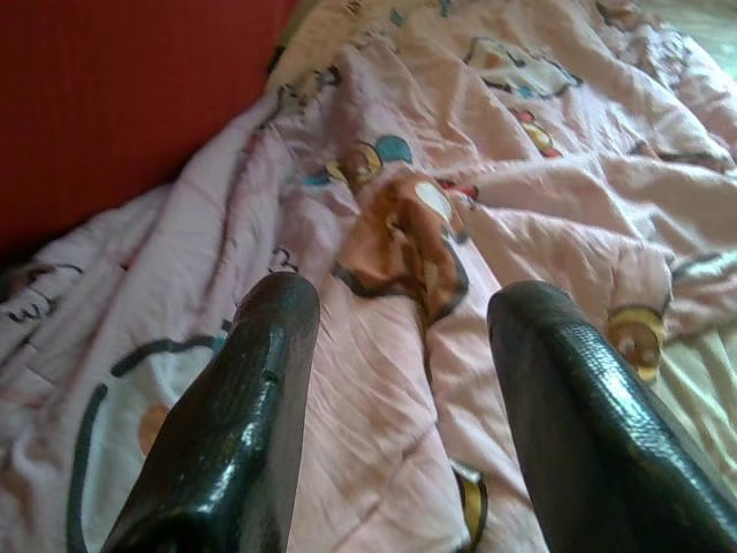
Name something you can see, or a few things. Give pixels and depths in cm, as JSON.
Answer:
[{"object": "blanket", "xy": [461, 206], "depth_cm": 42.5}]

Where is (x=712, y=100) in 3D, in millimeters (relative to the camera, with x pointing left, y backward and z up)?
(-507, -680, 262)

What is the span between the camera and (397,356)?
0.317m

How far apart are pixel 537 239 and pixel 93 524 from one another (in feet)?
1.252

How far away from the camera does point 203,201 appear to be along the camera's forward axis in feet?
1.352

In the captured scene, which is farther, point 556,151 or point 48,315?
point 556,151

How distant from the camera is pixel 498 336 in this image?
0.101 m

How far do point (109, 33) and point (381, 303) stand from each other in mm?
244

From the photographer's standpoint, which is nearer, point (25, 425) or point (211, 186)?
point (25, 425)

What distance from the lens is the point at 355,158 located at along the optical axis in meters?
0.521

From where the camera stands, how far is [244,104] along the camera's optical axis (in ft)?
1.766

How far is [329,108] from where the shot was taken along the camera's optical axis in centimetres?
58.0

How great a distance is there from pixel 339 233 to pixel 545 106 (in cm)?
42.9

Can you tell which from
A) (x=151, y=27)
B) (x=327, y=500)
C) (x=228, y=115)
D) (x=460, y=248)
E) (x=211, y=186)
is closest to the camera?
(x=327, y=500)

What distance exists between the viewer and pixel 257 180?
46.9 centimetres

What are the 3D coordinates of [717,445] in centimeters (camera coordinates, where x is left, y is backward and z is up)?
(-28.1, -37.1, -13.6)

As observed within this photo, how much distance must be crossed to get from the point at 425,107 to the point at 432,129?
0.046 metres

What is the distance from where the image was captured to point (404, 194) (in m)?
0.400
